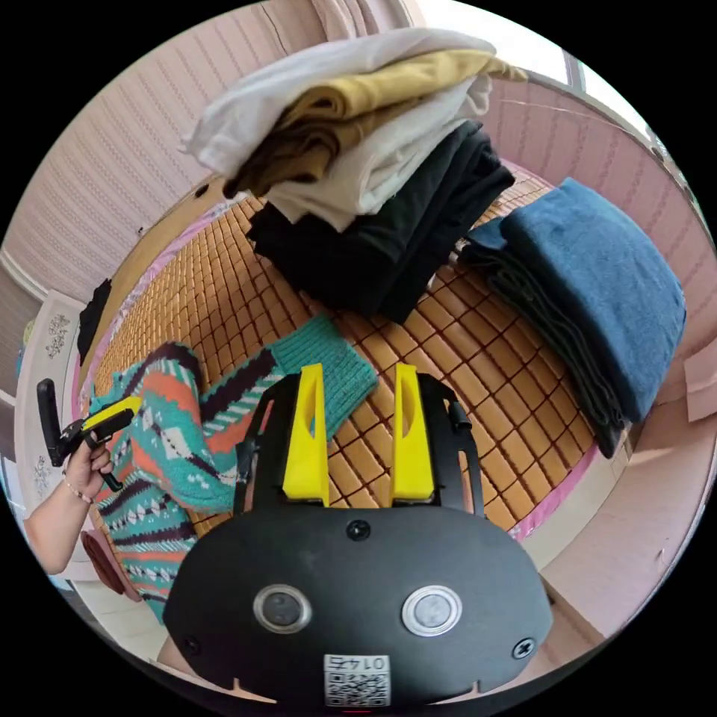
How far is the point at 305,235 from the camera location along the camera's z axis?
0.551ft

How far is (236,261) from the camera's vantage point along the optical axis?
30.3cm

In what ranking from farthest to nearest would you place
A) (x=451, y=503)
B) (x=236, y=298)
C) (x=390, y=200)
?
1. (x=236, y=298)
2. (x=390, y=200)
3. (x=451, y=503)

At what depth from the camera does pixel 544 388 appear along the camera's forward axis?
14.5cm

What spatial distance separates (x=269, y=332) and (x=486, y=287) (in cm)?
24.6

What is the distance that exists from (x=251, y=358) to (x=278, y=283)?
10.9 cm

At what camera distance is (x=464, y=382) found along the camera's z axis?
0.167m

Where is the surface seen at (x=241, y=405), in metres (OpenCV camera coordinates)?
(-0.123, 0.042, 0.200)

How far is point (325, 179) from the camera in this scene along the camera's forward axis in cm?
8.9

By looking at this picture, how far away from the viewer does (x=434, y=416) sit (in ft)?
0.269

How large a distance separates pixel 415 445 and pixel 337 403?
116 millimetres

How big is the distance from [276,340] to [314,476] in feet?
0.590

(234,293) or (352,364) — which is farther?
(234,293)

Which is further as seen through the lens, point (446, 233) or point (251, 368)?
point (251, 368)

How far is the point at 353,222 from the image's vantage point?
0.469 feet

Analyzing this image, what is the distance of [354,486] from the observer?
16.3 cm

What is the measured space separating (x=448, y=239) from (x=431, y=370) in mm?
116

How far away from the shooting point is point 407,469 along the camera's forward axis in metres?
0.064

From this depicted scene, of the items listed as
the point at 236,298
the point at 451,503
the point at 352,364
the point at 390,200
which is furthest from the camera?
the point at 236,298

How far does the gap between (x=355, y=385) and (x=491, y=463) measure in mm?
136

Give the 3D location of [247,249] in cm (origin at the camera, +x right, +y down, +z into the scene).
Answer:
(-19.4, -20.5, 30.7)

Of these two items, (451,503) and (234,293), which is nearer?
(451,503)

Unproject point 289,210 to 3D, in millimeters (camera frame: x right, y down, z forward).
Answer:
(-62, -142, 155)
